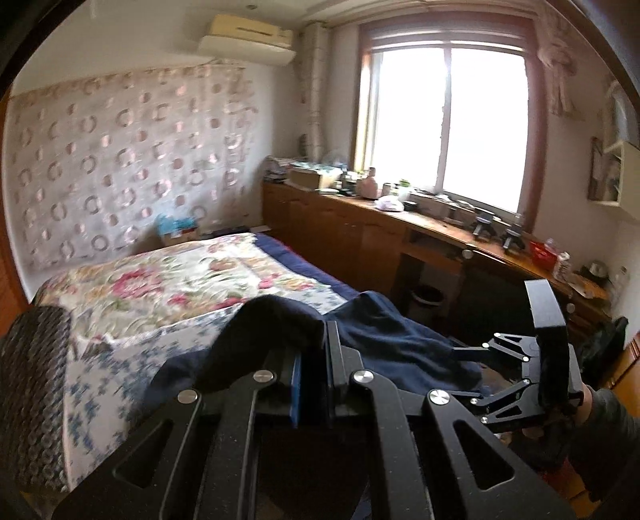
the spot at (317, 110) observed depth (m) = 1.84
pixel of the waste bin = (426, 296)
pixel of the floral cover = (180, 280)
